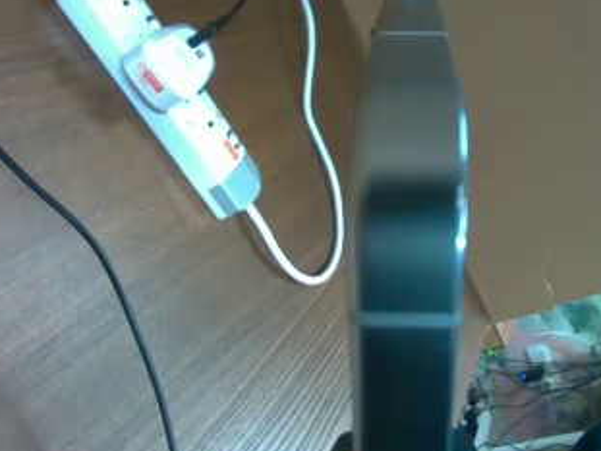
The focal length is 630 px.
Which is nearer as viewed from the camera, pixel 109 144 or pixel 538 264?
pixel 109 144

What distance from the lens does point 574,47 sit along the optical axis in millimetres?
738

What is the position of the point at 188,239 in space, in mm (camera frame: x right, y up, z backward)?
(-85, -11, -513)

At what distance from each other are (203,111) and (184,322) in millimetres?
172

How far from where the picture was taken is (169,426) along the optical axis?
0.439m

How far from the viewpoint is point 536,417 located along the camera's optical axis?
2.274 m

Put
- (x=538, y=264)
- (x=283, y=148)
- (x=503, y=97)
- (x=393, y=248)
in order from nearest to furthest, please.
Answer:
(x=393, y=248), (x=283, y=148), (x=503, y=97), (x=538, y=264)

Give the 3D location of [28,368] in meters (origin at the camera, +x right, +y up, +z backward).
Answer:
(-0.153, -0.082, -0.385)

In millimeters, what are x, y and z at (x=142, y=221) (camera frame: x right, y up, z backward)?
(-113, 2, -483)

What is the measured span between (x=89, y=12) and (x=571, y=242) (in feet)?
2.209

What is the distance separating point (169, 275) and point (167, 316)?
31 mm

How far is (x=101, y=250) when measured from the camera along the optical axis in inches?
17.51

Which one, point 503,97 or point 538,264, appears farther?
point 538,264

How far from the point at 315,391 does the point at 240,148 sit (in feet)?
0.752

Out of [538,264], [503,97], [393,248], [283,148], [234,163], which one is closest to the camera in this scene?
[393,248]

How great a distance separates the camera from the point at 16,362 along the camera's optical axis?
38.1cm

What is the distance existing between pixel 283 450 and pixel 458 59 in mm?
541

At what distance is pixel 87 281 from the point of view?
1.423ft

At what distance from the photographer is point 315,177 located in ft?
2.247

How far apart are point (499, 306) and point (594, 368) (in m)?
1.563

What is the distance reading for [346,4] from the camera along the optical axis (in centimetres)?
84.2

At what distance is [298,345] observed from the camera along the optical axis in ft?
1.899

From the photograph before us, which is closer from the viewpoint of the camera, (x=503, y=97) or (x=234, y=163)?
(x=234, y=163)
